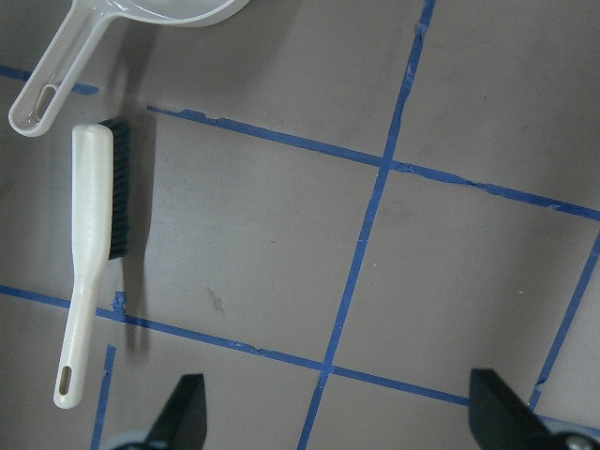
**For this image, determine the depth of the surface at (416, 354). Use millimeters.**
It's about 495 millimeters away.

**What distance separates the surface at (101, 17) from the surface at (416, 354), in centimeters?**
My estimate is 47.3 centimeters.

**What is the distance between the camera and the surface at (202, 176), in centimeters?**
Approximately 46.0 centimeters.

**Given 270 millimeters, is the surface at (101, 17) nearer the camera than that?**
No.

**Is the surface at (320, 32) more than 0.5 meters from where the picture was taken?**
No.

